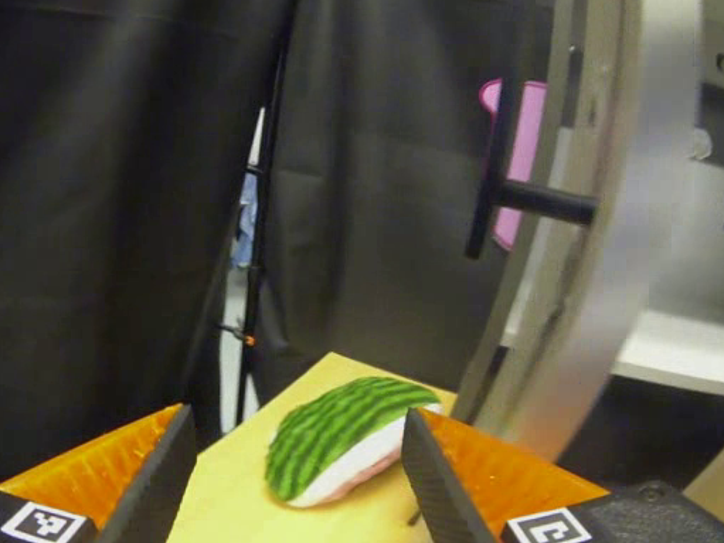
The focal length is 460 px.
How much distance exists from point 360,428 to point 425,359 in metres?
0.33

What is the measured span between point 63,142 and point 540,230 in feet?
1.52

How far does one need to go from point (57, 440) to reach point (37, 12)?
594 mm

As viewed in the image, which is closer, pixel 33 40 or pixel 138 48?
pixel 33 40

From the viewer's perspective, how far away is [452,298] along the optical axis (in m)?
0.73

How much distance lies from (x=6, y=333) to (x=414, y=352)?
63.3 centimetres

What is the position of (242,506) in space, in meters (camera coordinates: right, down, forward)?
(-0.128, 0.319, 0.456)

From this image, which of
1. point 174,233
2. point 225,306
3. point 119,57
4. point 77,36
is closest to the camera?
point 77,36

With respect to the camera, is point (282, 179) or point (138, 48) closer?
point (138, 48)

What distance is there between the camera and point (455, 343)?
2.478ft

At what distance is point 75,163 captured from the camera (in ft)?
1.32

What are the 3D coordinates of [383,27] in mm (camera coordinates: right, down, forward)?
(45, -443, 635)

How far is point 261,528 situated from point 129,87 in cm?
59.0

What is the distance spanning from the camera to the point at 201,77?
50.7 centimetres

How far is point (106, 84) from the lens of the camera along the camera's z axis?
0.40 meters

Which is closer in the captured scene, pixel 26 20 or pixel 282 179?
pixel 26 20

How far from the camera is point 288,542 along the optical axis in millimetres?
417

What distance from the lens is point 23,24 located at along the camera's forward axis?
0.955ft

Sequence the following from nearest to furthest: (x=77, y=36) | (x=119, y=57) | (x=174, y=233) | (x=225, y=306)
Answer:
(x=77, y=36) < (x=119, y=57) < (x=174, y=233) < (x=225, y=306)

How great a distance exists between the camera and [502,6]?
554 millimetres

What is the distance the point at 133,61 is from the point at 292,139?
1.002ft

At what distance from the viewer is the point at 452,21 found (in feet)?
1.96

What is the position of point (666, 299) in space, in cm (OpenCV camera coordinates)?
(41.9, 5.7, 52.2)
